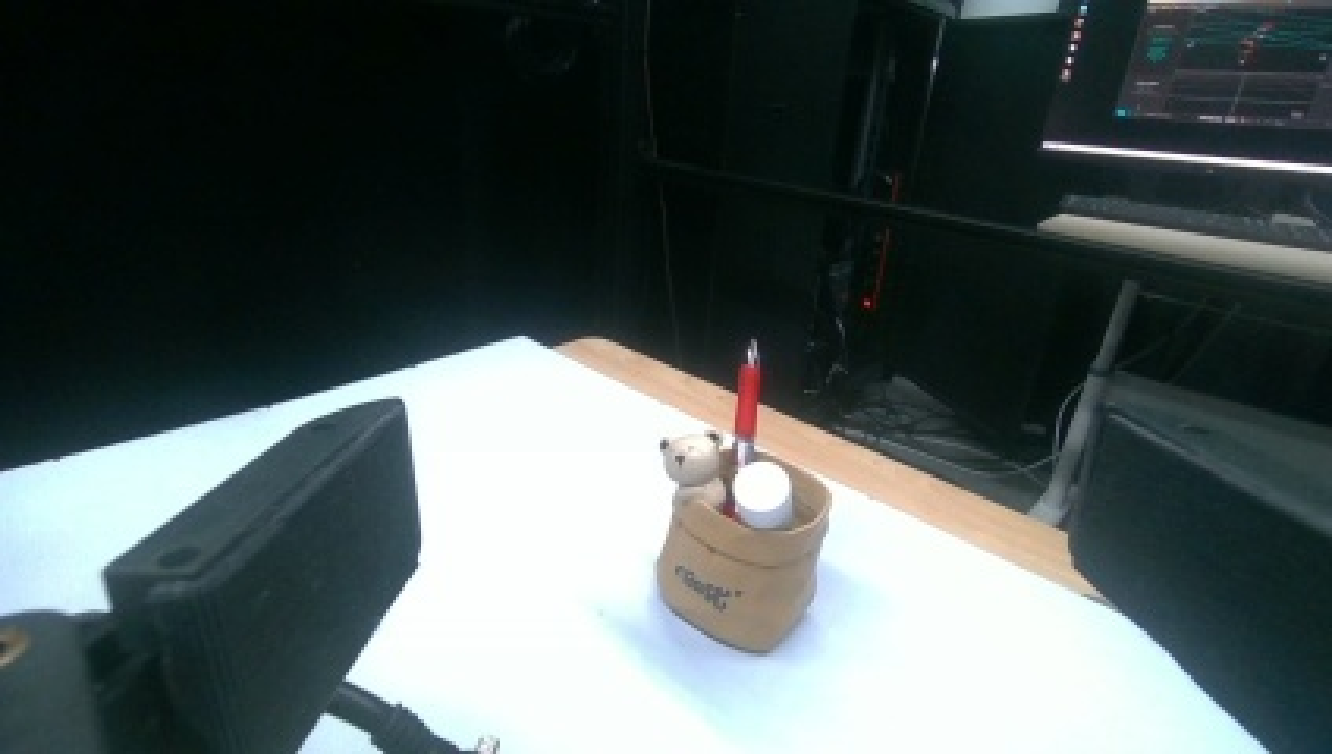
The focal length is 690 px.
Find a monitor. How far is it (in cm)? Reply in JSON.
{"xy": [1195, 80], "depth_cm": 128.1}
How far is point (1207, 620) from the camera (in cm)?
6.5
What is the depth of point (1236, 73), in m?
1.247
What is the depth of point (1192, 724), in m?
0.322
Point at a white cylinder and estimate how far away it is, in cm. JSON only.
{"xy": [761, 488], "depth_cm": 30.3}
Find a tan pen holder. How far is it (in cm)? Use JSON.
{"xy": [736, 579], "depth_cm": 32.4}
